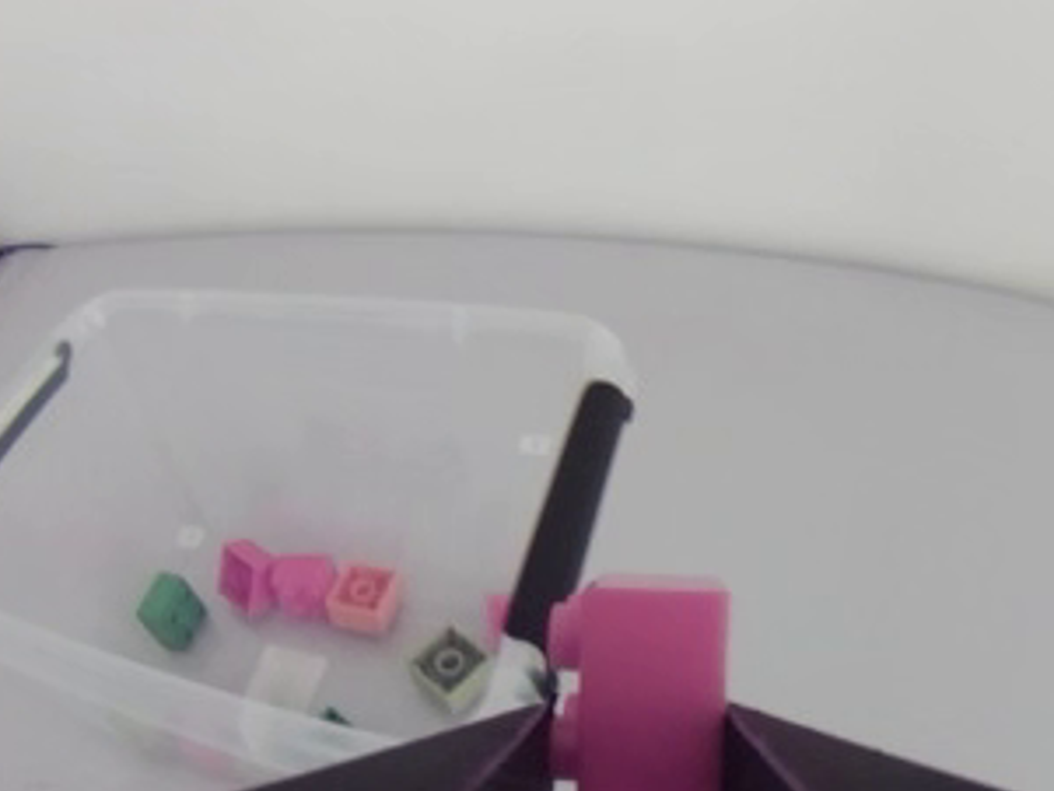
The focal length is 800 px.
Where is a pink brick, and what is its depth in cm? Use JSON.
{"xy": [635, 691], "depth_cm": 10.5}
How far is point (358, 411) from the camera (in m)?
0.35
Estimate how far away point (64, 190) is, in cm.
66.9
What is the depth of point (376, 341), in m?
0.32
